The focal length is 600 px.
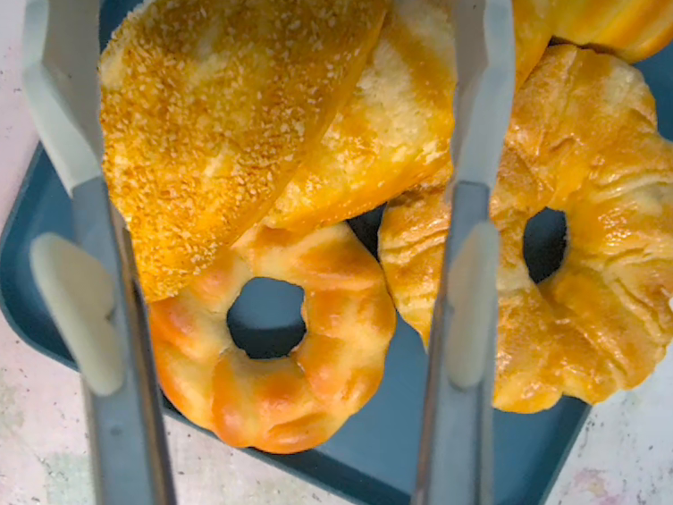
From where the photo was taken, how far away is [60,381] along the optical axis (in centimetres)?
27.0

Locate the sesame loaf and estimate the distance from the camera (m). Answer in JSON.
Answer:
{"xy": [242, 67], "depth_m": 0.172}

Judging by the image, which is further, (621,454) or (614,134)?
(621,454)

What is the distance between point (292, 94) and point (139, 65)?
45 mm

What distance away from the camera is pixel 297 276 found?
0.253 meters

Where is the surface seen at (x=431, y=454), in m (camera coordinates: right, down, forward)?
(0.012, 0.026, 0.083)

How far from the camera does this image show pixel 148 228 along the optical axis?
7.19 inches

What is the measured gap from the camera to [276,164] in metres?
0.183

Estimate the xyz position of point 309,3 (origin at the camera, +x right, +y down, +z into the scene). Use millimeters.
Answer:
(-8, -68, 177)

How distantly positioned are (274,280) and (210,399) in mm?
58

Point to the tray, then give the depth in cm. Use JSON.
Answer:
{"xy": [372, 450], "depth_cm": 28.9}

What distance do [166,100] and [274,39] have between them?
0.116ft

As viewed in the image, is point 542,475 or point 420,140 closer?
point 420,140

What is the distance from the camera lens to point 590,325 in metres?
0.257

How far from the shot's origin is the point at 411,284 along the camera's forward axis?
0.833 feet

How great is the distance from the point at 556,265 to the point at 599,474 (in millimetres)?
101

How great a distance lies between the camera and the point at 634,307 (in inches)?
10.07

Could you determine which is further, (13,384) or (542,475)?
(542,475)

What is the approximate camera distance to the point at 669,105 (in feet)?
0.972
